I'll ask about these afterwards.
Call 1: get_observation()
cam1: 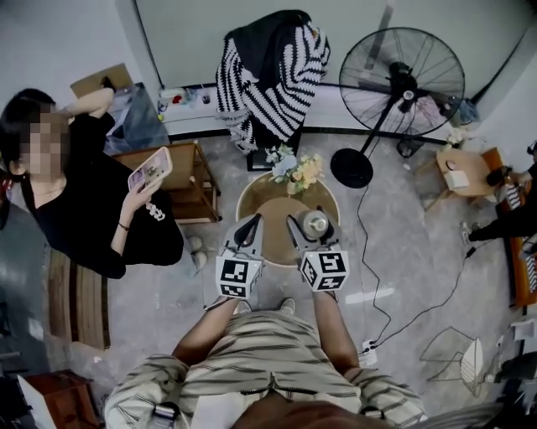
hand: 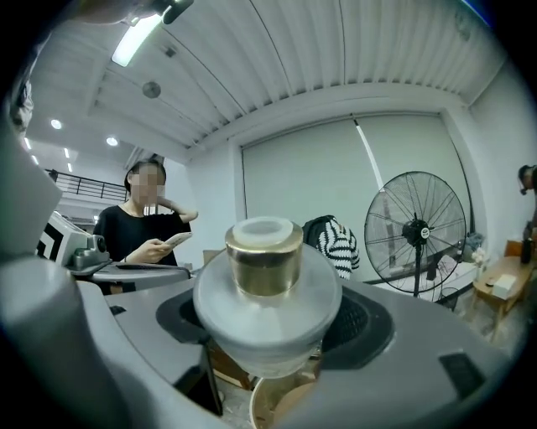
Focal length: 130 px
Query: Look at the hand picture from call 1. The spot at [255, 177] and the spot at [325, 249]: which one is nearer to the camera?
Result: The spot at [325, 249].
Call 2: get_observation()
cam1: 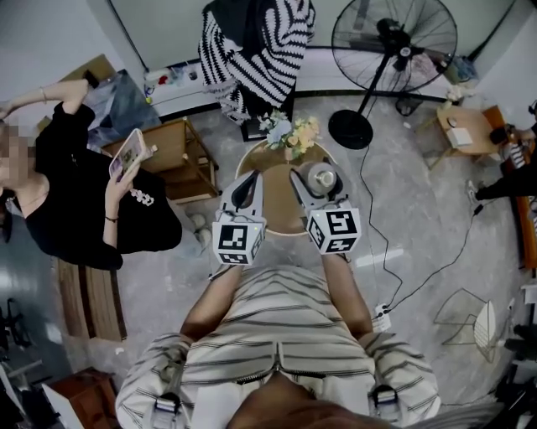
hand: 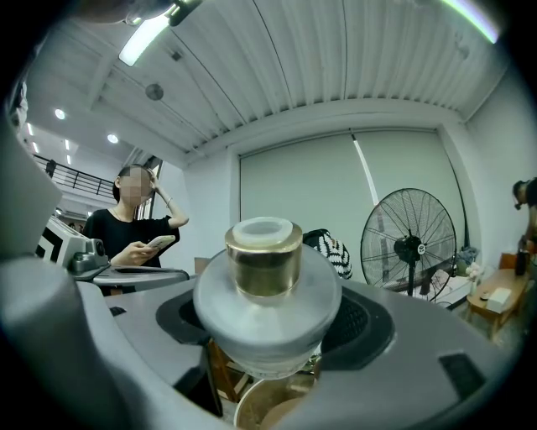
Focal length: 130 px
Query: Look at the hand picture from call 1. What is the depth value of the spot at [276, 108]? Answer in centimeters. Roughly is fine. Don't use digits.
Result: One hundred thirty-eight centimetres.
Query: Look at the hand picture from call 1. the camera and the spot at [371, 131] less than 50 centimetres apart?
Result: No.
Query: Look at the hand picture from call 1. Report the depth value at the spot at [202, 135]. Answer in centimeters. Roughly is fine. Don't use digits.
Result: One hundred seventy-nine centimetres.
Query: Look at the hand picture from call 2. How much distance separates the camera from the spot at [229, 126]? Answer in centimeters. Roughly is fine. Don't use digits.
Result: One hundred sixty-one centimetres.
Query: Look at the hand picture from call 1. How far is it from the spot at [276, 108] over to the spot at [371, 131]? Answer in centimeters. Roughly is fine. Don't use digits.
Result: One hundred twenty-six centimetres.
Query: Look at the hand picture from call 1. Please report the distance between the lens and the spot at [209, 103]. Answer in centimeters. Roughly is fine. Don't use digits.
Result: One hundred twenty-four centimetres.
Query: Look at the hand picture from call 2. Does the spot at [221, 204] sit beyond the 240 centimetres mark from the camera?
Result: No.
